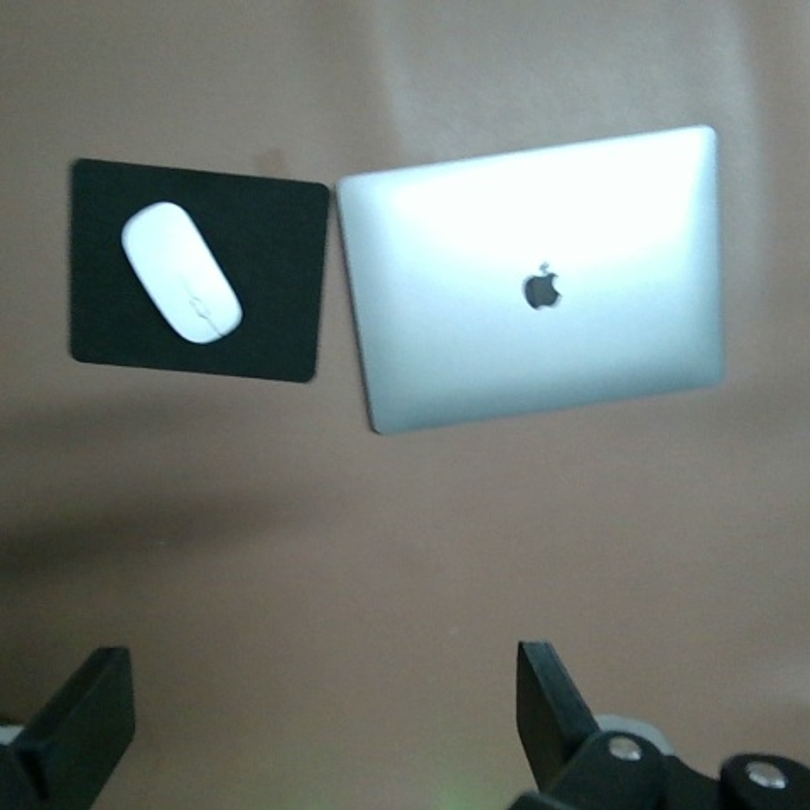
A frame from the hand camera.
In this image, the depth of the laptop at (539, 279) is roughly 53 cm.
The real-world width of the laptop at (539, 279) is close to 21 cm.
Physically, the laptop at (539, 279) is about 30 cm in length.
